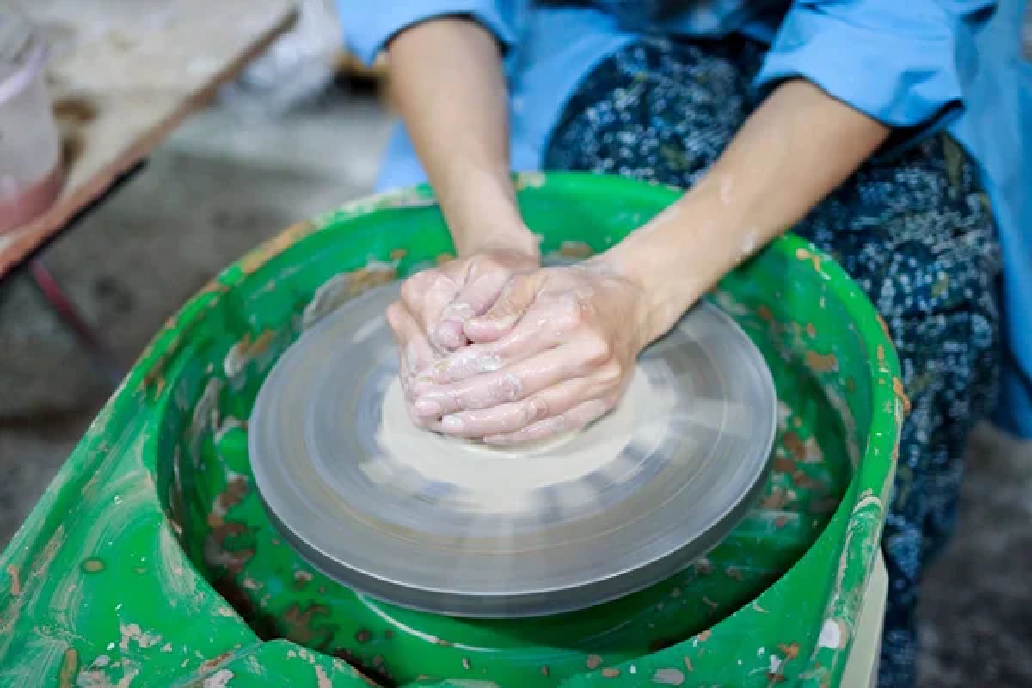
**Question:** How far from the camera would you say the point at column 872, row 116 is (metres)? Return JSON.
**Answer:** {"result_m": 0.97}

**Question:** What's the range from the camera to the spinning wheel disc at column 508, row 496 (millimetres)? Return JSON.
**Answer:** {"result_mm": 895}

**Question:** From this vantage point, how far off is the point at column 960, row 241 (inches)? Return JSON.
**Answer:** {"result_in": 39}

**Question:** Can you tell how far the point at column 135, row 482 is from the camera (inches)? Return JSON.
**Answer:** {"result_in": 35}

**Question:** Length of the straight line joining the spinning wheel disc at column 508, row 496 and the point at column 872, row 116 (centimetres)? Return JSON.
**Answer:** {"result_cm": 33}

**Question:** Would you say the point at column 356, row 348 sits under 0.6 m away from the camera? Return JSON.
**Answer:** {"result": false}

